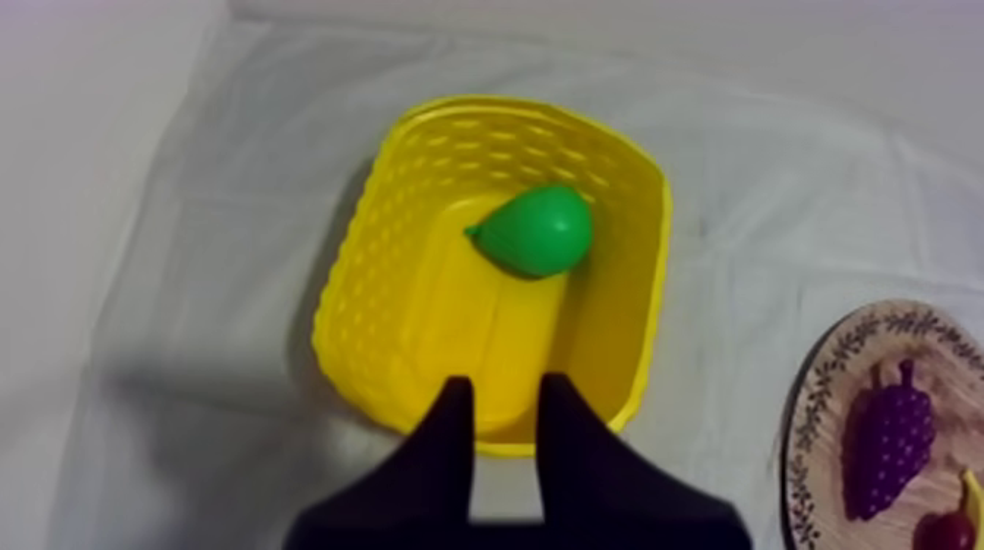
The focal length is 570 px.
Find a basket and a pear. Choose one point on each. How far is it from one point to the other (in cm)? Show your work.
Basket: at (374, 264), depth ≈ 37.8 cm
Pear: at (535, 231), depth ≈ 41.1 cm
Difference in the image plane ≈ 11.3 cm
Depth difference = 41.1 - 37.8 = 3.3 cm
Distance = √(difference in the image plane² + depth difference²) = √(11.3² + 3.3²) = 11.8 cm
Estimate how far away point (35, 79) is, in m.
0.298
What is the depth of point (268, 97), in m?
0.512
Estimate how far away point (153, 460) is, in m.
0.376
